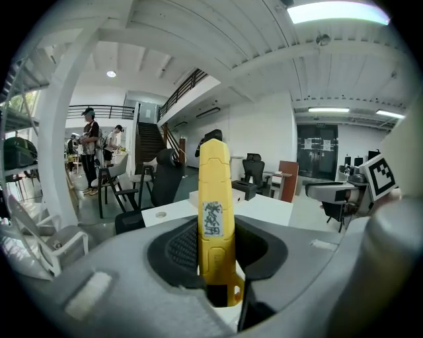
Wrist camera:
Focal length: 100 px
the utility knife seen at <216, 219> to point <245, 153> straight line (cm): 306
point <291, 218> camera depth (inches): 58
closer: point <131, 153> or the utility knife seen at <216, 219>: utility knife seen at <216, 219>
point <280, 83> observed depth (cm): 166
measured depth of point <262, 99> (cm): 235
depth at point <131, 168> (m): 2.27
